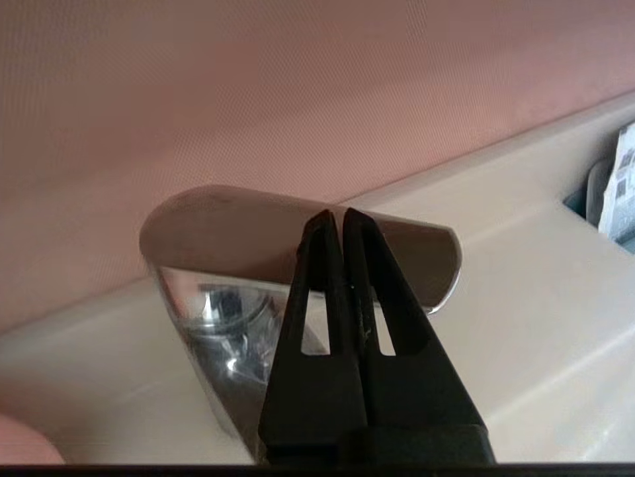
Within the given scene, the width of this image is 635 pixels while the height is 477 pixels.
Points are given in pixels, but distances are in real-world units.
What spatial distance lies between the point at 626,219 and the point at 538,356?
6.83 inches

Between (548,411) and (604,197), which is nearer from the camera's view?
(548,411)

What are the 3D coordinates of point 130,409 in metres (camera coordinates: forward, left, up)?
(0.254, 0.114, -0.104)

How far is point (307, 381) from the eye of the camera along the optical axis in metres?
0.08

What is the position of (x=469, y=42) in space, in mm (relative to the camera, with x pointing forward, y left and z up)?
(227, -79, 102)

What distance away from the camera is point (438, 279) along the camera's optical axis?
11.4 centimetres

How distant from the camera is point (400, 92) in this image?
228 millimetres

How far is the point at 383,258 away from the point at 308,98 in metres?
0.12

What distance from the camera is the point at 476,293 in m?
0.31

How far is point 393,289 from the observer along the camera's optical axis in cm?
9.9

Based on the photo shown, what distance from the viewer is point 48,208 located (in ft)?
0.58

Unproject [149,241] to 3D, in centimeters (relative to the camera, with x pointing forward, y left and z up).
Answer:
(13.9, 5.6, -0.1)

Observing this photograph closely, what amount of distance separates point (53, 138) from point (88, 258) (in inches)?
2.52

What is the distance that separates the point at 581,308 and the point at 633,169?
0.439 ft

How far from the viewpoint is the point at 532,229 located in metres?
0.35

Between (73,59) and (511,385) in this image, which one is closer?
(73,59)

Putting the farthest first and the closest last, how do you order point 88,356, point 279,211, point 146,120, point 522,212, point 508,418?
point 522,212 > point 508,418 > point 88,356 > point 146,120 > point 279,211

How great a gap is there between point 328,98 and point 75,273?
150 mm

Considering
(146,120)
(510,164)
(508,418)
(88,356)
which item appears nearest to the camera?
(146,120)

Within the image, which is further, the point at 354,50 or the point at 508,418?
the point at 508,418

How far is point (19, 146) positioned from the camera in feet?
0.51

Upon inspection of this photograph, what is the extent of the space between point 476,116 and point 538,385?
0.17 m

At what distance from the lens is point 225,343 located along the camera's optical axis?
150 mm
